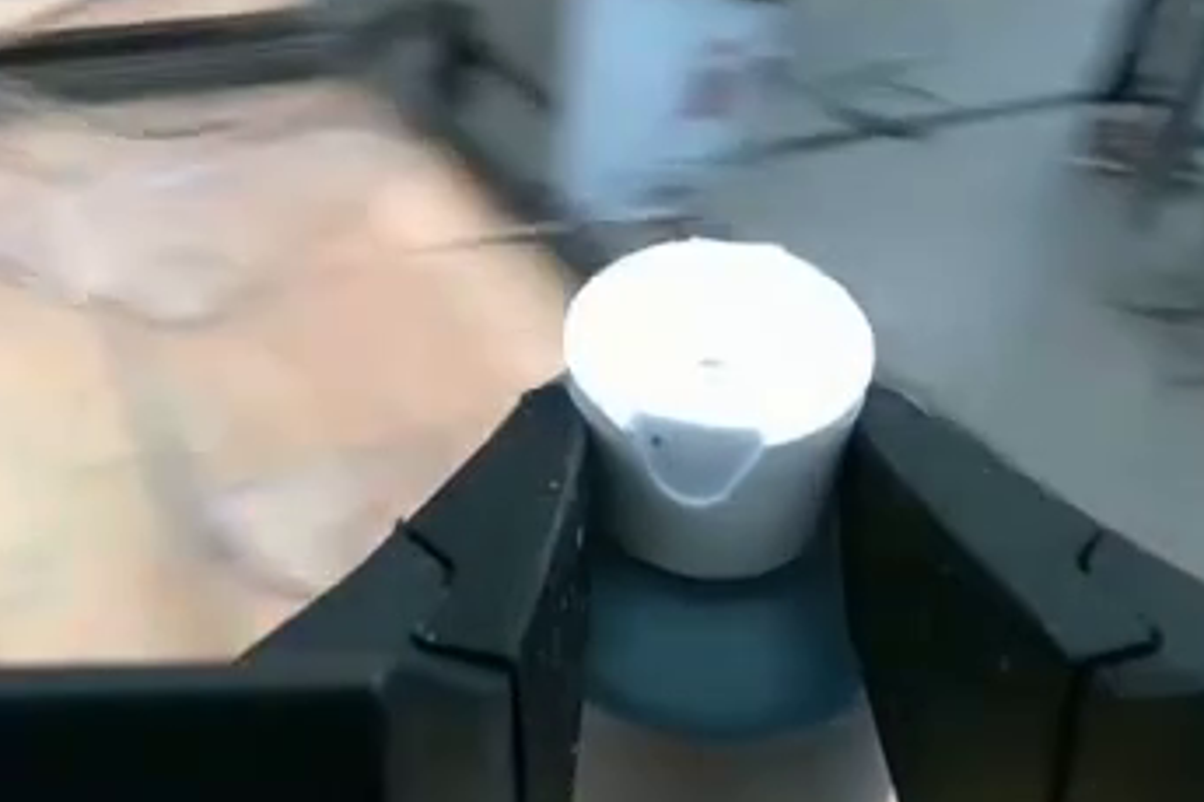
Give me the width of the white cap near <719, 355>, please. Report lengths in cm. 2.4 centimetres.
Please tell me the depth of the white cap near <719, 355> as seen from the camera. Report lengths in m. 0.099 metres.
